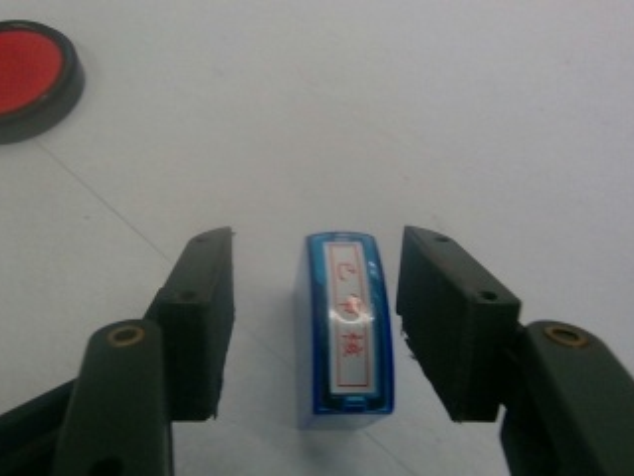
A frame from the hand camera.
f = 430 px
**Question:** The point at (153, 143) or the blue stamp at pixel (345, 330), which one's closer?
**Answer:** blue stamp at pixel (345, 330)

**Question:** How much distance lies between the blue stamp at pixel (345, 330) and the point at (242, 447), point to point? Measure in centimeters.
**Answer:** 6.8

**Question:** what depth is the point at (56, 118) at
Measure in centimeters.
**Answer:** 19.0

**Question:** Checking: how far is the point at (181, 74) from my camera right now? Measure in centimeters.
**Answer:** 21.2

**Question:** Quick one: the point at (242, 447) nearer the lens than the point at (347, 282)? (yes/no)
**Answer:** no

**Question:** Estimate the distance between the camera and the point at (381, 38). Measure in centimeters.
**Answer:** 23.3

